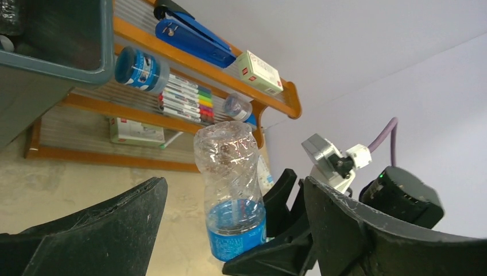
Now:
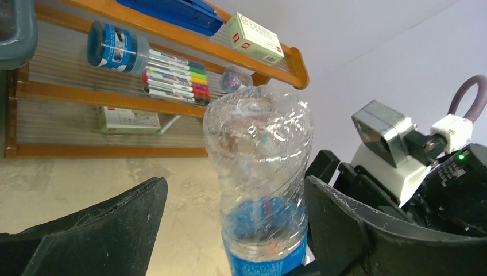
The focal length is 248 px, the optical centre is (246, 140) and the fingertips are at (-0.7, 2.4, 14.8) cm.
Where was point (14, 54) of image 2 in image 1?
[99, 80]
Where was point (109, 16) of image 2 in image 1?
[149, 47]
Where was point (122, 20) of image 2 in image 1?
[158, 51]
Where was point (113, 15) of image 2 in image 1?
[152, 47]
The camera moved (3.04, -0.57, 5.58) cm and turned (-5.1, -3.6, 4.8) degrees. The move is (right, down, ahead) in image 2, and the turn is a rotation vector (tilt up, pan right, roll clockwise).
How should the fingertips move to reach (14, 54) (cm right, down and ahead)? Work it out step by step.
Match in image 1: (99, 80)
Lens distortion: small
Without the rotation = (99, 80) rotated by (5.1, 3.6, -4.8) degrees = (111, 71)
Parallax in x = 111 - 14 = 97 px
Pixels from centre = 111 - 246 = -135 px
Depth = (focal length * move right - pixels from centre * move ahead) / parallax = (248 * 3.04 - (-135) * 5.58) / 97 = (753.92 - (-753.3)) / 97 = 1507.22 / 97 = 15.5 cm
Right of the camera: about -14.7 cm
Down from the camera: about -5.4 cm
From the fingertips = (right, down, depth) - fingertips = (-14.7, -5.4, 15.5) - (-0.7, 2.4, 14.8) = (-14.0, -7.8, 0.7) cm
Would the fingertips close on that exact spot? no
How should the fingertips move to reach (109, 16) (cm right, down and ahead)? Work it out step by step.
Match in image 1: (149, 47)
Lens distortion: small
Without the rotation = (149, 47) rotated by (5.1, 3.6, -4.8) degrees = (155, 32)
Parallax in x = 155 - 109 = 46 px
Pixels from centre = 155 - 246 = -91 px
Depth = (focal length * move right - pixels from centre * move ahead) / parallax = (248 * 3.04 - (-91) * 5.58) / 46 = (753.92 - (-507.78)) / 46 = 1261.7 / 46 = 27.4 cm
Right of the camera: about -15.3 cm
Down from the camera: about -13.9 cm
From the fingertips = (right, down, depth) - fingertips = (-15.3, -13.9, 27.4) - (-0.7, 2.4, 14.8) = (-14.6, -16.3, 12.6) cm
Would the fingertips close on that exact spot? no
